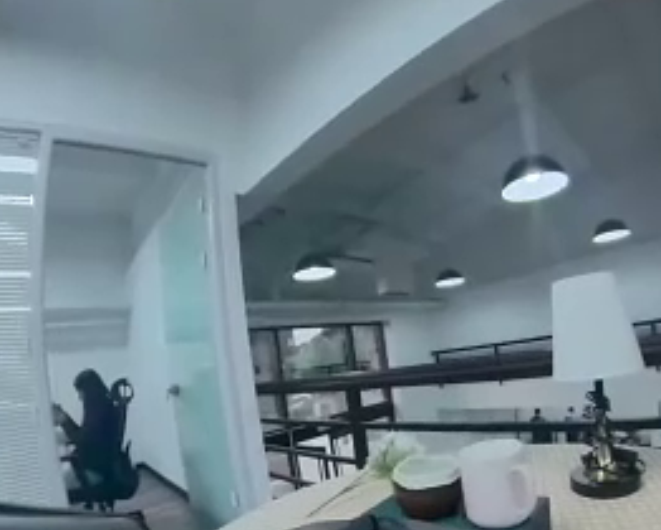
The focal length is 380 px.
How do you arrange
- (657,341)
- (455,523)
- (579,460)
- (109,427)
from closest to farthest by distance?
(455,523) → (579,460) → (657,341) → (109,427)

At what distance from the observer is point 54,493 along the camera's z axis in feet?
4.263

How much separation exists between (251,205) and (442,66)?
1481 mm

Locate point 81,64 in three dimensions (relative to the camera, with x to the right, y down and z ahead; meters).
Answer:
(-1.394, -1.157, 1.924)

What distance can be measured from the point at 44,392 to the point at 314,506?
1.451m

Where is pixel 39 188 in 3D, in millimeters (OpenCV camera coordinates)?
(-1412, -417, 1675)

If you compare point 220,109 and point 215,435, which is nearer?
point 215,435

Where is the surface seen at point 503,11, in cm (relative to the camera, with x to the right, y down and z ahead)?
(55.9, -90.2, 115.2)

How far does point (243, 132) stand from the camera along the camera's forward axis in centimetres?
244.6

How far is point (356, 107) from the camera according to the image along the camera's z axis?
1682 mm

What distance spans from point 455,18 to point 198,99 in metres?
1.650

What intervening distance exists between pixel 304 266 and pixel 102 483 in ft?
9.935

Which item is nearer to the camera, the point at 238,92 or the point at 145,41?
the point at 145,41

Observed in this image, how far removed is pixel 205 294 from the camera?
2197 mm

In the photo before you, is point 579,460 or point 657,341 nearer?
point 579,460

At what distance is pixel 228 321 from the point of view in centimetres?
207.9

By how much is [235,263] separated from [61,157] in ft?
3.718

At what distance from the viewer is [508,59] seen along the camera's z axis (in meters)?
2.730

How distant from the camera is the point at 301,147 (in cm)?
195.3

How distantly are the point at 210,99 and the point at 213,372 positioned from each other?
167.4 cm

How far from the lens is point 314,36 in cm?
195.2

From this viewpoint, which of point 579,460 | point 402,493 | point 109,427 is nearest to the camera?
point 402,493

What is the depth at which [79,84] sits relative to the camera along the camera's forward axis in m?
1.895
